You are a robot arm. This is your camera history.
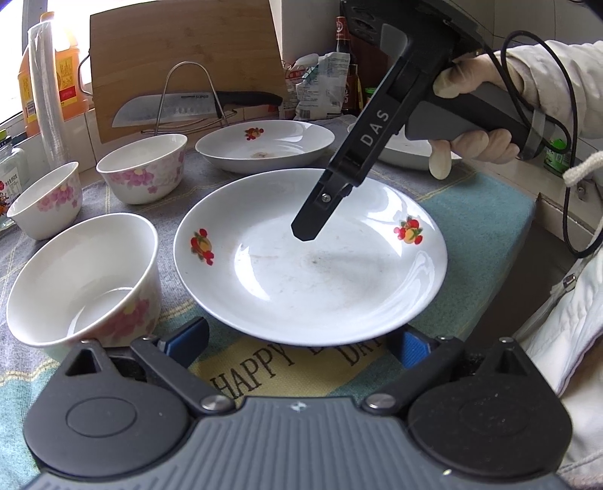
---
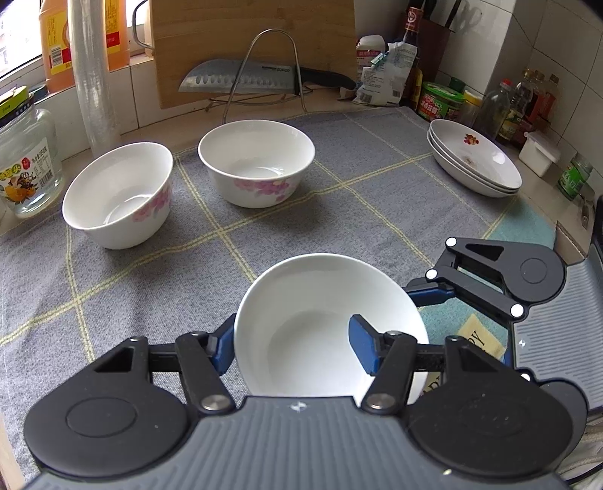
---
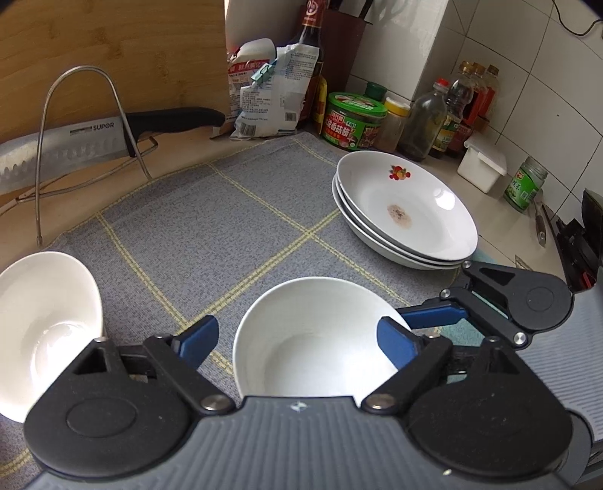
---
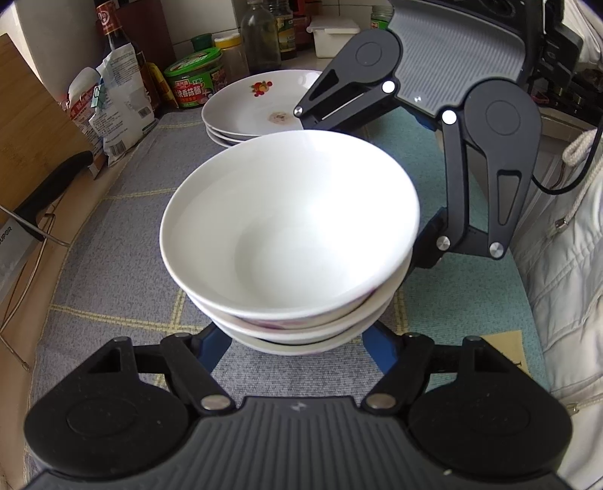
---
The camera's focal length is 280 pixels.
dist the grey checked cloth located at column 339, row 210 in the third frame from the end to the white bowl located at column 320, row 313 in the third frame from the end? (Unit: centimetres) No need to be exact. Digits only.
14
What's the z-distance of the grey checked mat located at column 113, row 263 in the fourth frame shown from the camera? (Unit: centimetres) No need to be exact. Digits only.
22
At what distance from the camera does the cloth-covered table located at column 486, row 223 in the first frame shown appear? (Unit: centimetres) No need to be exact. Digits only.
24
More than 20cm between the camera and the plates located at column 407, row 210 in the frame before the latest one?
yes
